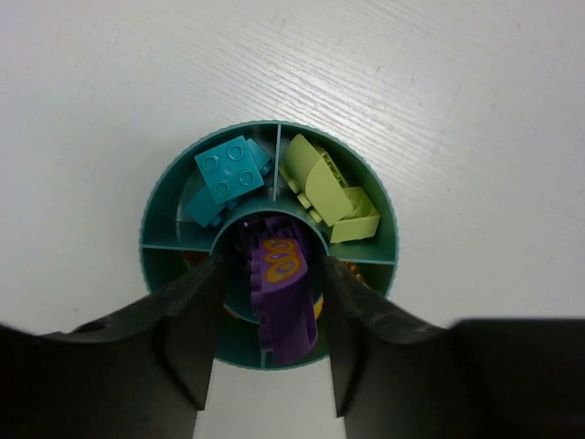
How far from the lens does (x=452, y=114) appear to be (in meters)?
0.284

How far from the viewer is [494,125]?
28.7cm

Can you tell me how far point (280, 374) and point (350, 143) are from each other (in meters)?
0.214

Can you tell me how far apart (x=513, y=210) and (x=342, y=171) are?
163mm

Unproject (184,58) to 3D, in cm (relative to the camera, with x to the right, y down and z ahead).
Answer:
(-7.7, -12.5, 27.1)

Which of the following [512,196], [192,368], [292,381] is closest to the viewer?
[192,368]

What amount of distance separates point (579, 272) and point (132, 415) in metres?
0.380

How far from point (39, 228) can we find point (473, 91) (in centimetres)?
36.9

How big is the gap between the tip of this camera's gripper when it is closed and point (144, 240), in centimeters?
9.0

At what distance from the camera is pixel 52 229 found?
0.295 meters

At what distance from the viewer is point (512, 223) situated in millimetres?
304

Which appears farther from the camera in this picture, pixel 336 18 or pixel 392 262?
pixel 336 18

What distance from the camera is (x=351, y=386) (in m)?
0.083

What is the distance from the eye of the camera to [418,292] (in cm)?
31.4

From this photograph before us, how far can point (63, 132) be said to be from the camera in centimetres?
28.0

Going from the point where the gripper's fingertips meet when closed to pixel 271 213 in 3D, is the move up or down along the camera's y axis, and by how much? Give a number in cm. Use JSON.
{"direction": "up", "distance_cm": 2.2}

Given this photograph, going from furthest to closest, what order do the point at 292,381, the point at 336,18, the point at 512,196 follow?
the point at 292,381 > the point at 512,196 > the point at 336,18

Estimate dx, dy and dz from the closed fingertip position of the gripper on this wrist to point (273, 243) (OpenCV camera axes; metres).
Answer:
(-0.001, -0.006, 0.031)

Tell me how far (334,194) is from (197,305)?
120 millimetres

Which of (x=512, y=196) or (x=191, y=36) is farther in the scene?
(x=512, y=196)

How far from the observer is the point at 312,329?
0.154m

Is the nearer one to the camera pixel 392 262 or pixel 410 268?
pixel 392 262

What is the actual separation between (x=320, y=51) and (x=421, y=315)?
238mm

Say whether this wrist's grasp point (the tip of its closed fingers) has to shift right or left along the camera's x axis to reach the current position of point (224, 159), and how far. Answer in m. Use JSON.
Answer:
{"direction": "left", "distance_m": 0.030}

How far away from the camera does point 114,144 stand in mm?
282

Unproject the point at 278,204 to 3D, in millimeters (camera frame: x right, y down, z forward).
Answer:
(-4, -10, 187)

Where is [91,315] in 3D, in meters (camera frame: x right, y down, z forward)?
(-0.169, 0.080, 0.311)
